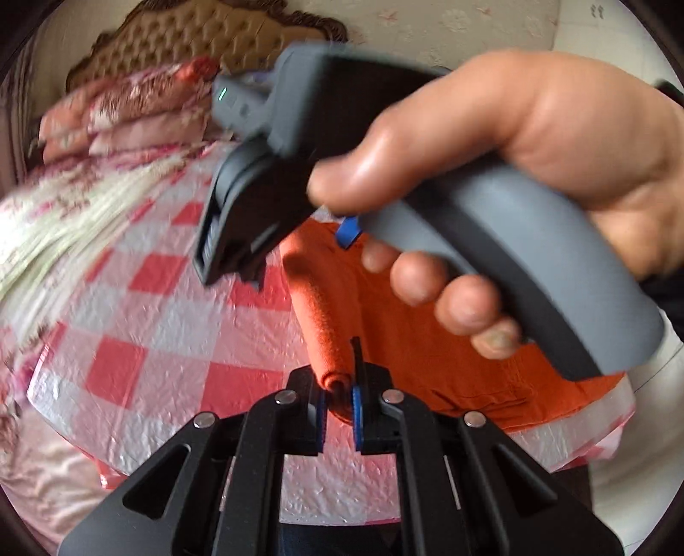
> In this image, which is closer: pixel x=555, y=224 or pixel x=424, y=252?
Pixel x=555, y=224
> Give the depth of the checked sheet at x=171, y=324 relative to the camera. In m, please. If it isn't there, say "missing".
0.193 meters
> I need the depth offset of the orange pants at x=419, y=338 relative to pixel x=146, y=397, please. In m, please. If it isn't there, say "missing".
0.080 meters
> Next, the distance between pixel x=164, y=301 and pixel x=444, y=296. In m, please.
0.236 meters
